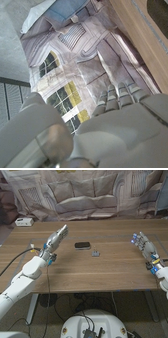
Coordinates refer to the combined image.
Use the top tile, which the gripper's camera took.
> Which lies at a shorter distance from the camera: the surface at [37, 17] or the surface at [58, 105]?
surface at [58, 105]
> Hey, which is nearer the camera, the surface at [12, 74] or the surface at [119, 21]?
surface at [119, 21]
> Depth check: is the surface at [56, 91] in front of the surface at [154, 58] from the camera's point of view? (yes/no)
No
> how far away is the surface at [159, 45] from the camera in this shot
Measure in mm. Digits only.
310
